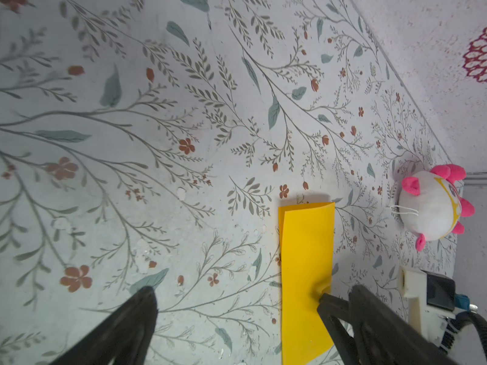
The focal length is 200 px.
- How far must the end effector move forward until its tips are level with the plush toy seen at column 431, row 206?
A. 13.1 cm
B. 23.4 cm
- B.
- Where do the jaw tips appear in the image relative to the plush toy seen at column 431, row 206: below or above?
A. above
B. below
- B.
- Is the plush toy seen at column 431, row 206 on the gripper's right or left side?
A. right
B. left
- A.
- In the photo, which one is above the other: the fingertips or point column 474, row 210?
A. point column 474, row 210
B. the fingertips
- A.
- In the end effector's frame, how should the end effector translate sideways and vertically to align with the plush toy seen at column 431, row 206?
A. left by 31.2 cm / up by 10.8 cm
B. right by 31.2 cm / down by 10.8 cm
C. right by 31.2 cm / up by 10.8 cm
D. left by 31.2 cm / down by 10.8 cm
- B.
